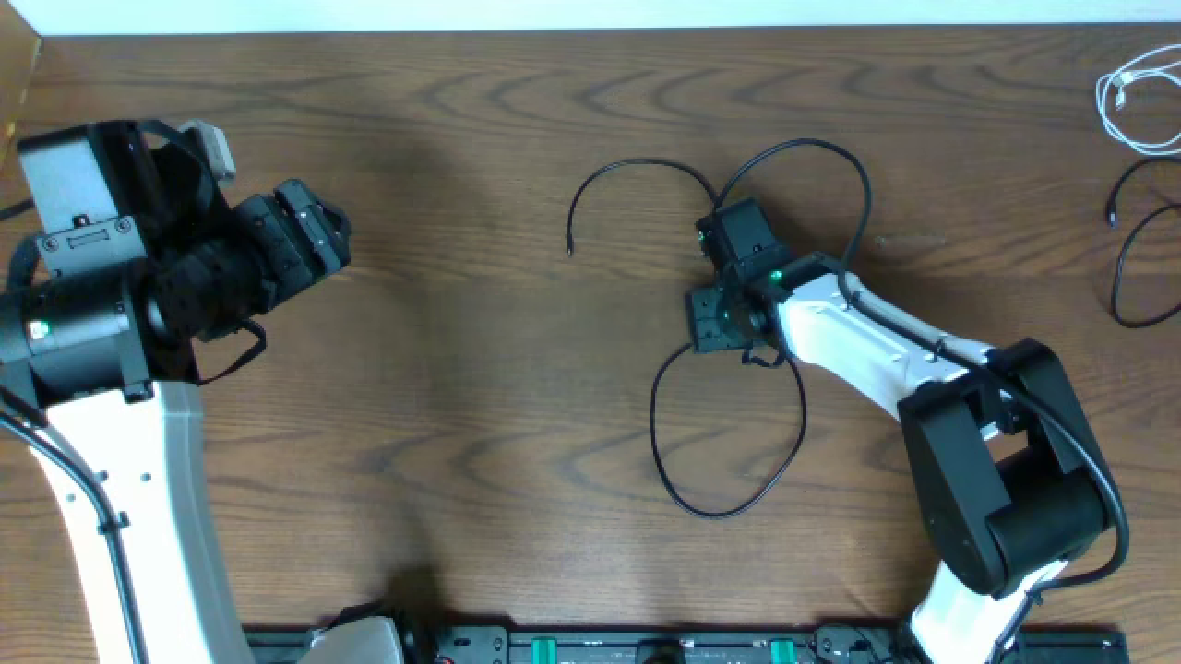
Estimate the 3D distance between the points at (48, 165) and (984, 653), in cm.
68.1
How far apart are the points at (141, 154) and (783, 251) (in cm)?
49.6
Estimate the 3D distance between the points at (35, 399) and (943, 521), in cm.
48.2
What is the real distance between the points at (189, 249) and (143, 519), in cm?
18.2
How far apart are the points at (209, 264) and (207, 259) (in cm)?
0.4
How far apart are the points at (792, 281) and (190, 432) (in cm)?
44.6
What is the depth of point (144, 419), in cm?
38.4
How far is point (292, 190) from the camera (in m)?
0.57
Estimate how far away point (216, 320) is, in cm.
51.2
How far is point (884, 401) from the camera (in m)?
0.56
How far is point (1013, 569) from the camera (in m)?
0.47
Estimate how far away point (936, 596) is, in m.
0.62
